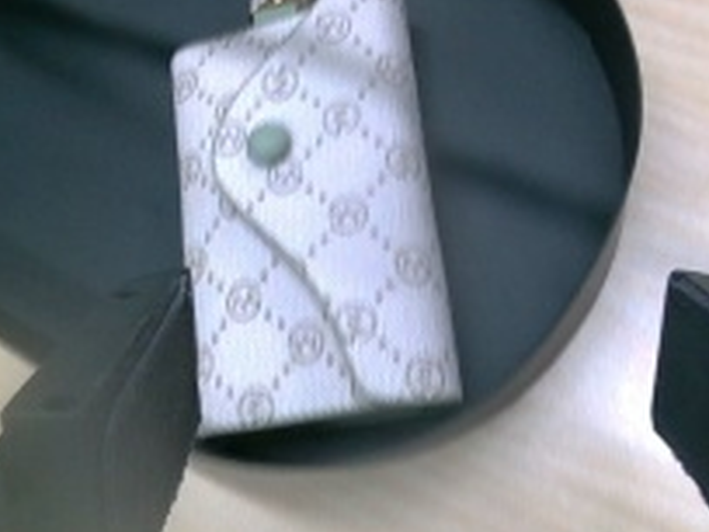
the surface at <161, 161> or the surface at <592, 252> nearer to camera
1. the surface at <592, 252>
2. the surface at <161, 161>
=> 1
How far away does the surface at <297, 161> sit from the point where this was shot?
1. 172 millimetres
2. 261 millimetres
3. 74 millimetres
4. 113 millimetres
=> 1
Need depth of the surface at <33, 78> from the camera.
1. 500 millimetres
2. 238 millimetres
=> 2
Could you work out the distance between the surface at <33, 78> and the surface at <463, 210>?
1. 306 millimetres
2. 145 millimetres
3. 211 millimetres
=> 2
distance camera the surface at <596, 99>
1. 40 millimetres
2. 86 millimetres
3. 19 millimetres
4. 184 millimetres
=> 4
